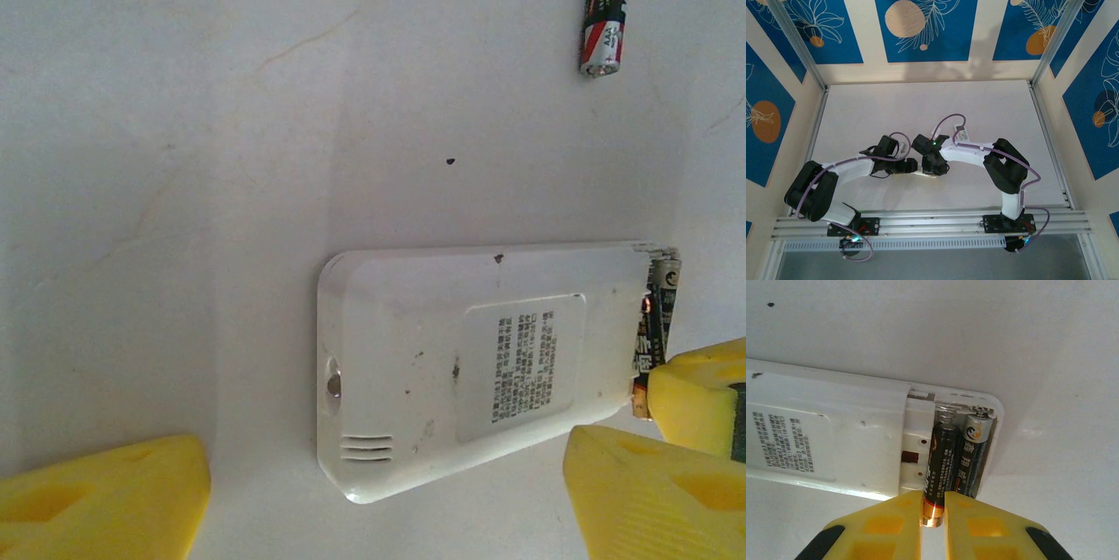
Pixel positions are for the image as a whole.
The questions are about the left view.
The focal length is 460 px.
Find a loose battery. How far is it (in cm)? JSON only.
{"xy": [602, 35], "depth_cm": 12.4}
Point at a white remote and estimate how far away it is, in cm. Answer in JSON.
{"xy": [467, 362], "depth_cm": 10.0}
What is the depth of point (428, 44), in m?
0.105
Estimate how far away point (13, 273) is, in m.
0.073
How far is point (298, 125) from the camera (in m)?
0.093
